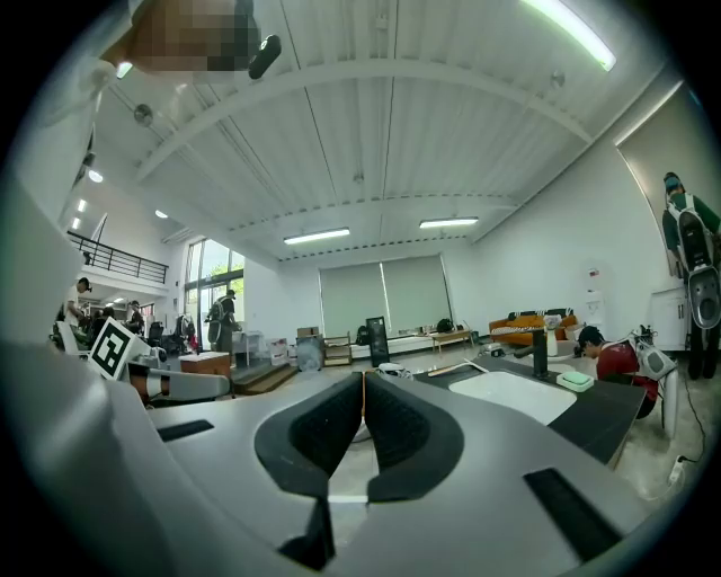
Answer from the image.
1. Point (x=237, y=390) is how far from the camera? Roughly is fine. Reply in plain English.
Looking through the camera, point (x=237, y=390) is about 221 cm away.
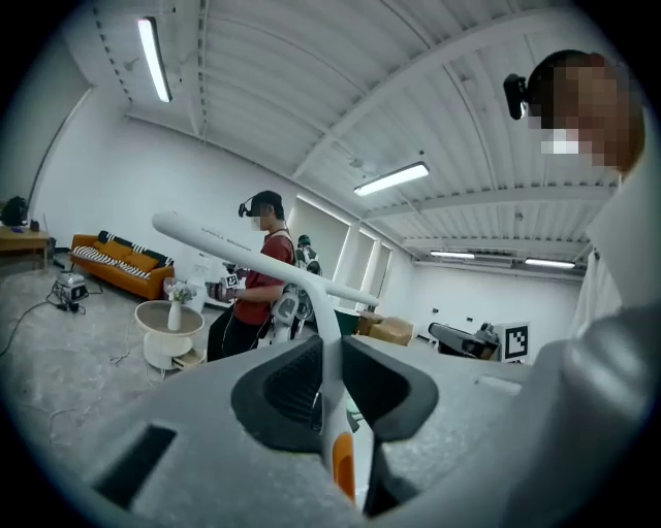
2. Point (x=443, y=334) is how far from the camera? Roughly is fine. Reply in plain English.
Looking through the camera, point (x=443, y=334) is about 23 cm away.
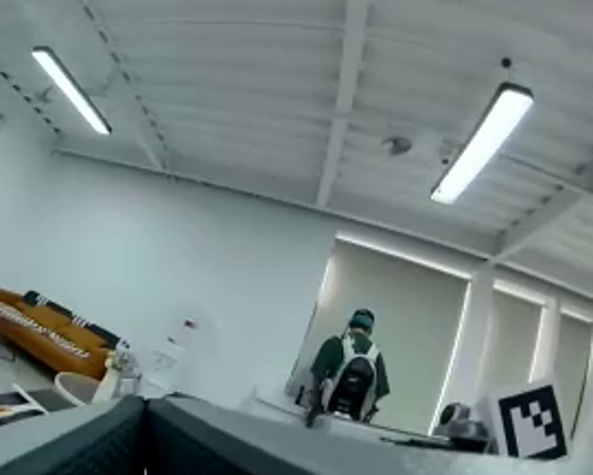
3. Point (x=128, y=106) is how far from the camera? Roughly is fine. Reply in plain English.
Looking through the camera, point (x=128, y=106) is about 278 cm away.
